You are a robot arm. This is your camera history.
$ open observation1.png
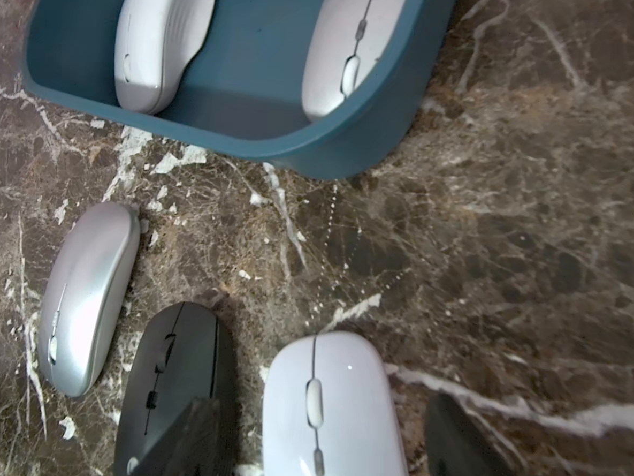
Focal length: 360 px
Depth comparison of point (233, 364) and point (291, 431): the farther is point (233, 364).
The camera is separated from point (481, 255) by 0.146 m.
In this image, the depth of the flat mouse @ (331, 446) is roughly 0.138 m.
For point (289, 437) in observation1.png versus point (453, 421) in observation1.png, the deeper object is point (289, 437) in observation1.png.
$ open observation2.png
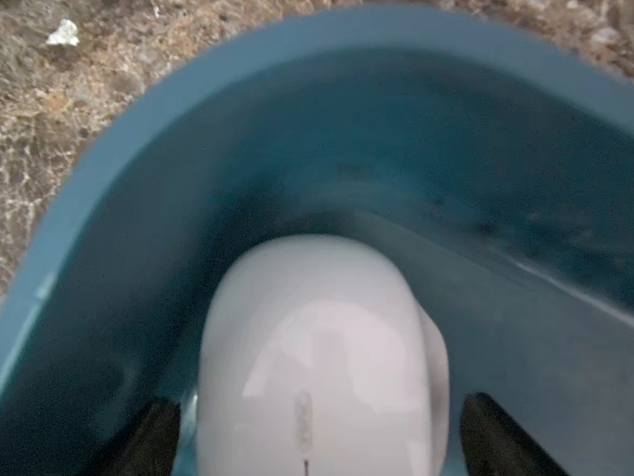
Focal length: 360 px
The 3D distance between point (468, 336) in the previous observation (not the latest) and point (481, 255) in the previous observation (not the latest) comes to 0.030 m.
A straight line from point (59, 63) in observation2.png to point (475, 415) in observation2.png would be 0.162 m long.
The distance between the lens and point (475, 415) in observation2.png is 0.091 m.
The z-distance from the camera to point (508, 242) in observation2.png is 0.111 m.
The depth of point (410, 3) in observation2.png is 0.116 m.
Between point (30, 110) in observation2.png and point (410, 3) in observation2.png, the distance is 0.134 m.
